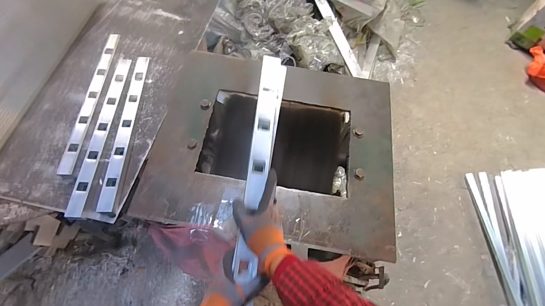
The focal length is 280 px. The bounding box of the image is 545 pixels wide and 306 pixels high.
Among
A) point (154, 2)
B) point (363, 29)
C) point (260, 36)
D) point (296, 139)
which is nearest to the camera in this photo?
point (296, 139)

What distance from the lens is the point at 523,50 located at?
1.825 meters

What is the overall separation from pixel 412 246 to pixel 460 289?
259mm

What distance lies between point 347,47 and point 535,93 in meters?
1.298

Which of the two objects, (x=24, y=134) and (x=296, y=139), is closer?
(x=296, y=139)

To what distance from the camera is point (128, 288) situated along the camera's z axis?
1.178 meters

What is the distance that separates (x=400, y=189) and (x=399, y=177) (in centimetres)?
6.5

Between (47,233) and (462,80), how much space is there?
233.7cm

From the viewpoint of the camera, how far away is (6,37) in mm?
746

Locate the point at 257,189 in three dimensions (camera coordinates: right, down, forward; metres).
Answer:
(-0.030, 0.071, 0.535)

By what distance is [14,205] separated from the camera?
28.74 inches

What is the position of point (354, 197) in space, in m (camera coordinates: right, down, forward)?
(0.194, 0.104, 0.651)

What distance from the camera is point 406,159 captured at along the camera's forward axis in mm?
1442

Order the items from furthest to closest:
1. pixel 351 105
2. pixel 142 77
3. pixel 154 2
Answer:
pixel 154 2
pixel 142 77
pixel 351 105

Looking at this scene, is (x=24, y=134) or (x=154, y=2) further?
(x=154, y=2)

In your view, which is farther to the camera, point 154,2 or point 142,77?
point 154,2

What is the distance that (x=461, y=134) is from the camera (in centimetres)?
155.4

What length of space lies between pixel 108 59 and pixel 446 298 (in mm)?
1684

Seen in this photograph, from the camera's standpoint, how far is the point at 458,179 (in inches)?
56.94

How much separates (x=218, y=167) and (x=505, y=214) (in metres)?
1.465

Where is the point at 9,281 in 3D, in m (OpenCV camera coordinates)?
(-1.072, 0.527, 1.129)

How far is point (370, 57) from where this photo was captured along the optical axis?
1.726m

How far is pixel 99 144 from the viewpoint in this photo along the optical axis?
2.637ft
